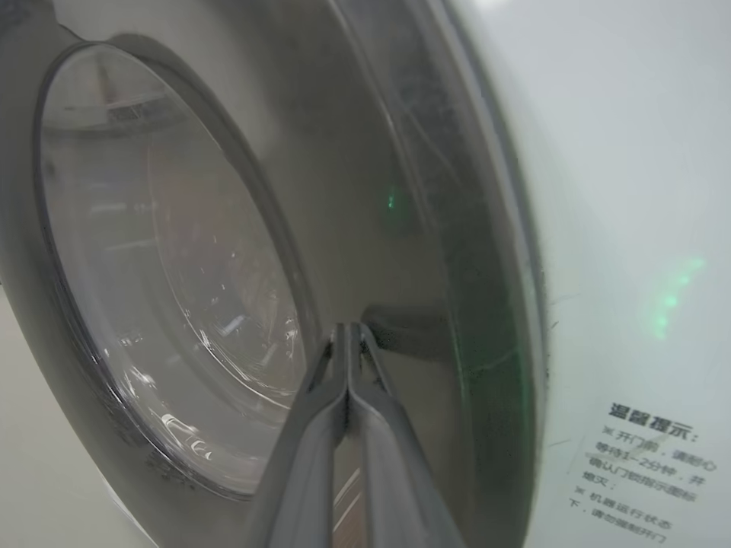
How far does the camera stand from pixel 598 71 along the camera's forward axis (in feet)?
0.297

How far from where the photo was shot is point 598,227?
101 mm

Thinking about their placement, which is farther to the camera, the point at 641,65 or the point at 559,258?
the point at 559,258

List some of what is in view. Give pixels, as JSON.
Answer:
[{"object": "door", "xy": [342, 190]}]

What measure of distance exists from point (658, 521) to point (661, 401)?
4.3cm

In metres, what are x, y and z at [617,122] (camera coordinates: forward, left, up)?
(0.092, -0.060, 0.036)

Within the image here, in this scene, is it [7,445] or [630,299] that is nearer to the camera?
[630,299]

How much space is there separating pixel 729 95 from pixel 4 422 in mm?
1083

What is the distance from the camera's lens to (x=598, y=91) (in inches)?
3.62

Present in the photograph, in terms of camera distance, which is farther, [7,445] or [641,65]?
[7,445]

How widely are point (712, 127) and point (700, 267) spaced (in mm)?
32

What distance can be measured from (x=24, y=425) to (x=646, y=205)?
1028 mm

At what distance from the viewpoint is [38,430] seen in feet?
2.226

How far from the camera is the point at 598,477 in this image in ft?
0.404

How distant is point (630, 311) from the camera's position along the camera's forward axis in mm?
104

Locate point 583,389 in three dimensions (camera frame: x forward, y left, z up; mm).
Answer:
(118, -65, -35)

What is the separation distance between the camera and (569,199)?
0.335 feet

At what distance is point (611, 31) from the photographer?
8.7 centimetres
